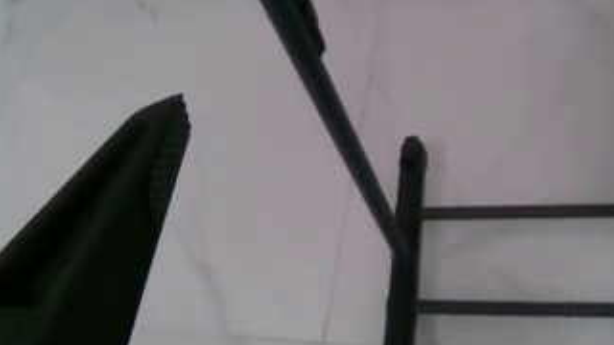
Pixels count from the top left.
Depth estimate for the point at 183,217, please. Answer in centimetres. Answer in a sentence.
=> The point at 183,217 has a depth from the camera of 107.0cm.
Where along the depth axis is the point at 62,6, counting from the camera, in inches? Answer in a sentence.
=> In camera coordinates, the point at 62,6 has a depth of 57.2in.
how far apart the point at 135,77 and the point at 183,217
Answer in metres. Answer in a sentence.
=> distance from the point at 135,77 to the point at 183,217 is roughly 0.359m
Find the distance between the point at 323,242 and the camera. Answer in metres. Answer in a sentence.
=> The point at 323,242 sits 0.968m from the camera.
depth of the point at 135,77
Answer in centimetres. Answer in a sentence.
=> The point at 135,77 has a depth from the camera of 127.2cm.
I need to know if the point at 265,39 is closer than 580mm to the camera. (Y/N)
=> N
